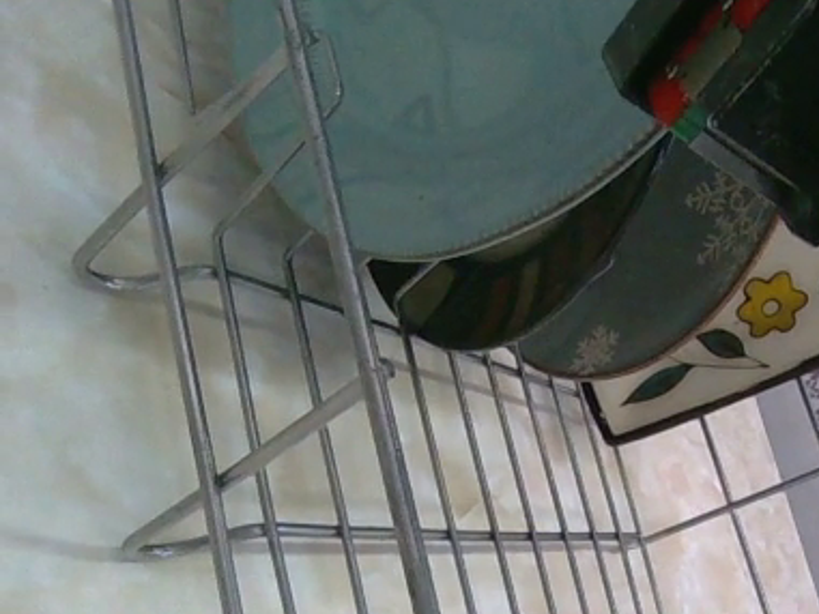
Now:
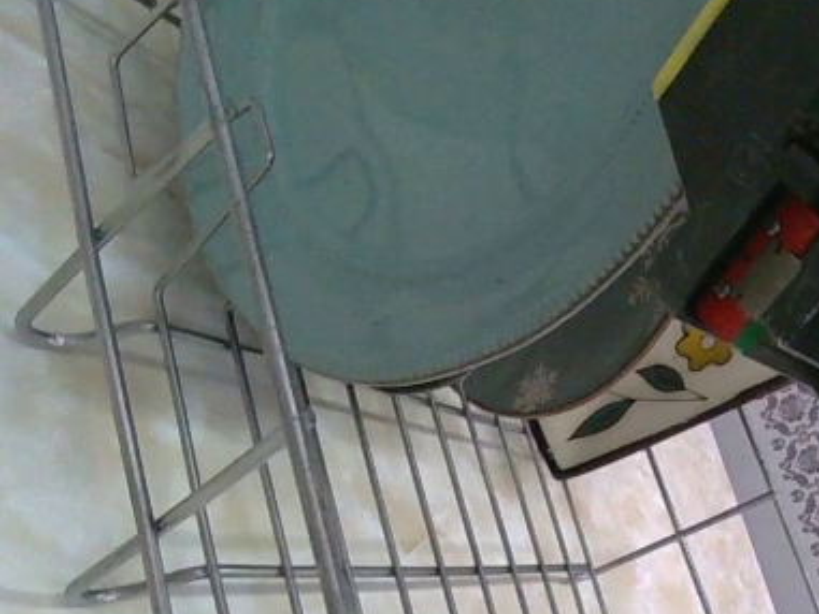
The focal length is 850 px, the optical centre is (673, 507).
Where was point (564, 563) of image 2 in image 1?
[614, 531]
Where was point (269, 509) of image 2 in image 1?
[327, 468]
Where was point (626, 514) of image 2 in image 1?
[672, 482]
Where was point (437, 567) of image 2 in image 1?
[491, 532]
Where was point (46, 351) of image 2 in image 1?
[104, 294]
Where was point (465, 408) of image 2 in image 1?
[520, 369]
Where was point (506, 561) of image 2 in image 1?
[558, 527]
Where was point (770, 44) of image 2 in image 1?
out of view
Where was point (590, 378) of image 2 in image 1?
[651, 344]
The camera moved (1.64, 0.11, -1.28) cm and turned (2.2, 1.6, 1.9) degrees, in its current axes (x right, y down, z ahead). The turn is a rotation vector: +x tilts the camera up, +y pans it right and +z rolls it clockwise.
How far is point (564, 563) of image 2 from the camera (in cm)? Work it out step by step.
In image 1: (614, 531)
Lens distortion: small
Corrected for the turn = (614, 531) rotated by (-2.2, -1.6, -1.9) degrees = (591, 566)
Shift in x = 591 − 564 = 27 px
Pixels from centre = 591 − 673 = -82 px
Depth = (focal length × move right − pixels from centre × move ahead) ÷ shift = (850 × 1.64 − (-82) × (-1.28)) ÷ 27 = (1394 − 104.96) ÷ 27 = 1289.04 ÷ 27 = 47.7 cm
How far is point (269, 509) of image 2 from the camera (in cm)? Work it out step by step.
In image 1: (327, 468)
Lens distortion: small
Corrected for the turn = (327, 468) rotated by (-2.2, -1.6, -1.9) degrees = (299, 512)
Shift in x = 299 − 269 = 30 px
Pixels from centre = 299 − 673 = -374 px
Depth = (focal length × move right − pixels from centre × move ahead) ÷ shift = (850 × 1.64 − (-374) × (-1.28)) ÷ 30 = (1394 − 478.72) ÷ 30 = 915.28 ÷ 30 = 30.5 cm
